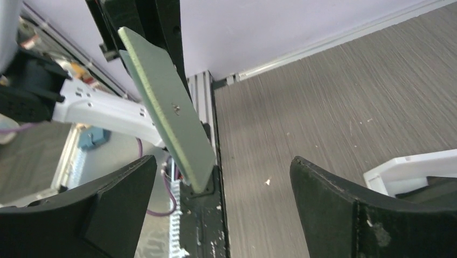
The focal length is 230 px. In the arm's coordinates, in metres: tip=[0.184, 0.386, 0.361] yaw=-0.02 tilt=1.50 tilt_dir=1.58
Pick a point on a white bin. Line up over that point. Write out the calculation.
White bin: pixel (395, 177)
Going straight down, the gripper lands at: (289, 247)
Error right in the picture ≈ 0.194 m
Error up in the picture ≈ 0.089 m
Picture right, in the arm's axes = (cos(yaw), sin(yaw)) = (cos(-0.02), sin(-0.02)) = (1.000, -0.020)
Picture up, in the arm's axes = (-sin(yaw), cos(yaw)) = (0.020, 1.000)
Move = error right × picture right + error up × picture up = 0.194 × (1.000, -0.020) + 0.089 × (0.020, 1.000) = (0.196, 0.085) m
Target = tip + move = (0.184, 0.386) + (0.196, 0.085) = (0.380, 0.471) m
Distance to move = √(0.196² + 0.085²) = 0.214 m
Lined up before the move (within 0.02 m)? 0.214 ≥ 0.02, so no
